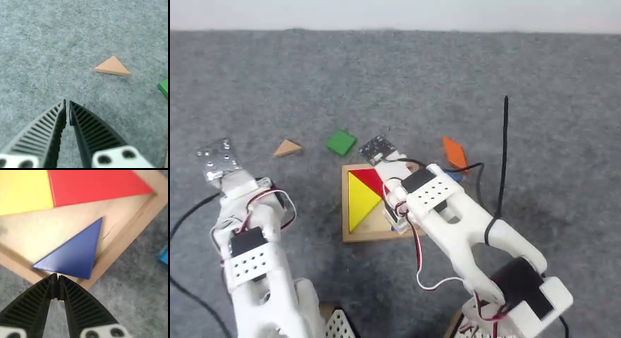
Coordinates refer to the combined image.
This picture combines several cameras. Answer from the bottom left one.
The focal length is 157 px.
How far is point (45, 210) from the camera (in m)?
0.12
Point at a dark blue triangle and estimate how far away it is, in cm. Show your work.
Location: (75, 252)
Opposite edges: (66, 241), (91, 276)
Size in pixels = sqrt((91 - 66)^2 + (276 - 241)^2) = 43 px
Physical size: about 3.4 cm
Distance = focal length * physical size / size in pixels = 157 * 3.4 / 43 = 12.4 cm
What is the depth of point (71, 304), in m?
0.09
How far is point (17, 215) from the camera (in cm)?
11.8
